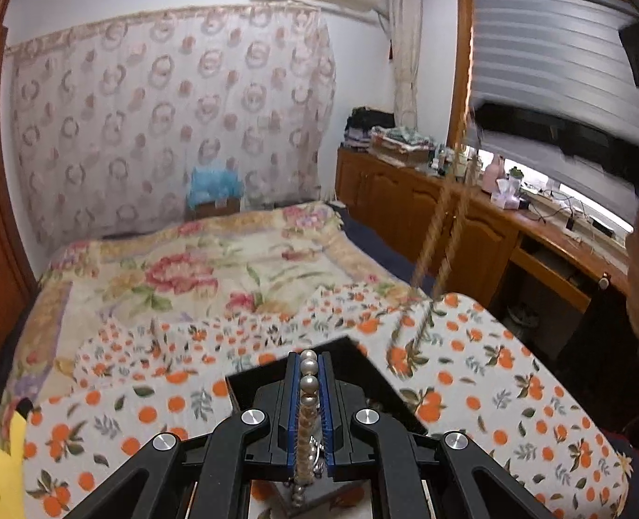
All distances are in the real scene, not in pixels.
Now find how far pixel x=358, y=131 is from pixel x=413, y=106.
Around 47.2 cm.
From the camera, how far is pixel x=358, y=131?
About 202.3 cm from the camera.
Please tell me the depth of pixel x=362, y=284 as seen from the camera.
95.8 cm, roughly.
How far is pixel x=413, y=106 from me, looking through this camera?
The depth is 184.9 cm.
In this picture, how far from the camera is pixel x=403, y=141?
Its depth is about 160.2 cm.
